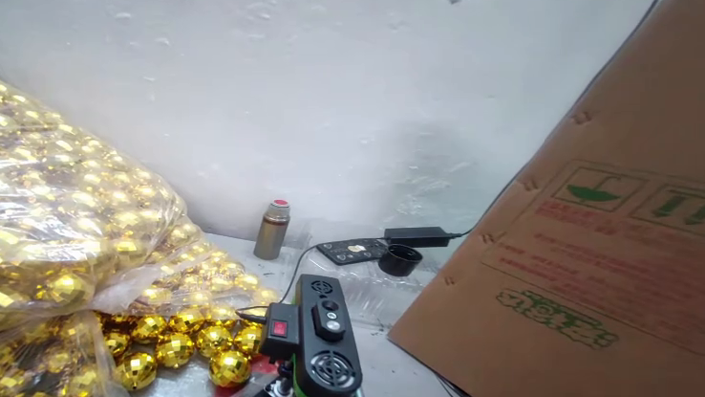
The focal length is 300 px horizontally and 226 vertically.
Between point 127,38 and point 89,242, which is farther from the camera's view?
point 127,38

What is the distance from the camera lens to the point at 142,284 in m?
0.31

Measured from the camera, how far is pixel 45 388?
0.691 feet

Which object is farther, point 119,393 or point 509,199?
point 509,199

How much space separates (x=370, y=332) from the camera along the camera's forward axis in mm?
564

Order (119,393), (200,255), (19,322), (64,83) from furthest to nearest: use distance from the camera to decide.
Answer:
(64,83) → (200,255) → (119,393) → (19,322)

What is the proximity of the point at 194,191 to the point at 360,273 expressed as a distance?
20.47 inches

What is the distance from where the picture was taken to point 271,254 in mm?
704

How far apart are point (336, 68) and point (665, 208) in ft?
1.84

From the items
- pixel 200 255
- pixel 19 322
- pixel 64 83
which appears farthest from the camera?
pixel 64 83

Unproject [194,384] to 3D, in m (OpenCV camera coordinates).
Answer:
(-0.208, 0.339, 0.336)

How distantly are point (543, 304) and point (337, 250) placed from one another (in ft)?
0.98

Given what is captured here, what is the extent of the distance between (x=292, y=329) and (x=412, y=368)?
361mm

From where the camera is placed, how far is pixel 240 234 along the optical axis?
78.7 centimetres

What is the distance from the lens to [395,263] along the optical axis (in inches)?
22.02

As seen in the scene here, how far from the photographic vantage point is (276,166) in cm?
72.7

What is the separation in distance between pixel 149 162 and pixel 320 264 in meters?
0.57

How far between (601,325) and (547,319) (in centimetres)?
4.5

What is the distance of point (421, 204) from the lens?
2.831 ft

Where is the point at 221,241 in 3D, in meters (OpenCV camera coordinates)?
(-0.352, 0.153, 0.747)

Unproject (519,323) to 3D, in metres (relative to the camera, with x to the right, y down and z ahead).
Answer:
(0.208, 0.219, 0.452)

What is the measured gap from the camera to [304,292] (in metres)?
0.31
